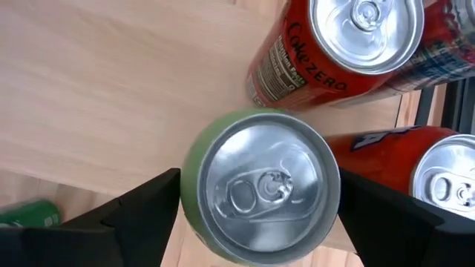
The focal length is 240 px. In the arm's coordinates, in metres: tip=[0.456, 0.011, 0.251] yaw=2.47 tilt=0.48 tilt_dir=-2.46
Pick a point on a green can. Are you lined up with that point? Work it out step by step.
Green can: at (259, 186)
Spot straight below the gripper: (259, 175)
Error right in the picture ≈ -0.005 m
Error up in the picture ≈ -0.003 m
Picture right, in the arm's axes = (cos(yaw), sin(yaw)) = (cos(2.47), sin(2.47)) = (-0.783, 0.622)
Picture up, in the arm's axes = (-sin(yaw), cos(yaw)) = (-0.622, -0.783)
Move = error right × picture right + error up × picture up = -0.005 × (-0.783, 0.622) + (-0.003) × (-0.622, -0.783) = (0.006, -0.001) m
Target = tip + move = (0.456, 0.011) + (0.006, -0.001) = (0.462, 0.010) m
Length of the move = √(0.006² + (-0.001)²) = 0.006 m
Lined up (within 0.02 m)? 0.006 < 0.02, so yes
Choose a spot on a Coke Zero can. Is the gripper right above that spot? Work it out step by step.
Coke Zero can: at (334, 44)
Spot straight below the gripper: (259, 175)
Error right in the picture ≈ 0.034 m
Error up in the picture ≈ 0.060 m
Picture right, in the arm's axes = (cos(yaw), sin(yaw)) = (cos(2.47), sin(2.47)) = (-0.783, 0.622)
Picture up, in the arm's axes = (-sin(yaw), cos(yaw)) = (-0.622, -0.783)
Move = error right × picture right + error up × picture up = 0.034 × (-0.783, 0.622) + 0.060 × (-0.622, -0.783) = (-0.064, -0.026) m
Target = tip + move = (0.456, 0.011) + (-0.064, -0.026) = (0.392, -0.015) m
Length of the move = √((-0.064)² + (-0.026)²) = 0.069 m
Lined up (within 0.02 m)? 0.069 ≥ 0.02, so no
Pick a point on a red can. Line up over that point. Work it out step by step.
Red can: at (437, 178)
Spot straight below the gripper: (259, 175)
Error right in the picture ≈ 0.085 m
Error up in the picture ≈ -0.001 m
Picture right, in the arm's axes = (cos(yaw), sin(yaw)) = (cos(2.47), sin(2.47)) = (-0.783, 0.622)
Picture up, in the arm's axes = (-sin(yaw), cos(yaw)) = (-0.622, -0.783)
Move = error right × picture right + error up × picture up = 0.085 × (-0.783, 0.622) + (-0.001) × (-0.622, -0.783) = (-0.066, 0.054) m
Target = tip + move = (0.456, 0.011) + (-0.066, 0.054) = (0.390, 0.065) m
Length of the move = √((-0.066)² + 0.054²) = 0.085 m
Lined up before moving (within 0.02 m)? 0.085 ≥ 0.02, so no
